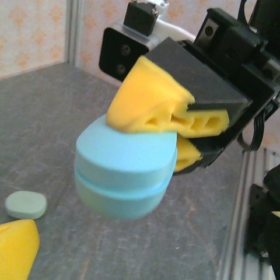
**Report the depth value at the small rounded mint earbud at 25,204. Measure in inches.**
14.3

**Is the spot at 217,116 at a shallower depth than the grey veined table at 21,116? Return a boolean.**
true

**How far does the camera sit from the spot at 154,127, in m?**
0.100

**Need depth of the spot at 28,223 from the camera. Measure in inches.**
3.4

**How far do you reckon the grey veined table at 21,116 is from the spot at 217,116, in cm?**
55.6

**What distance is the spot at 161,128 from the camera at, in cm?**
10.1

